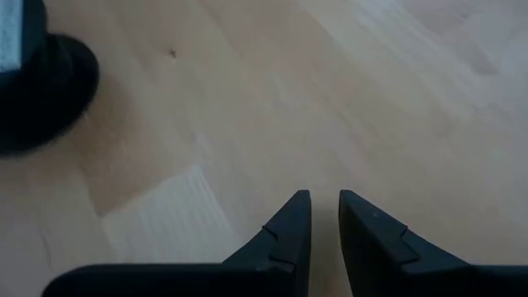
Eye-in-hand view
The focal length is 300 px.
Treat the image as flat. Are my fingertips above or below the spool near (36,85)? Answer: below
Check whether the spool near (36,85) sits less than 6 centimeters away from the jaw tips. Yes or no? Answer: no
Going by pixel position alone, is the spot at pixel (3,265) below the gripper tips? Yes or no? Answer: yes
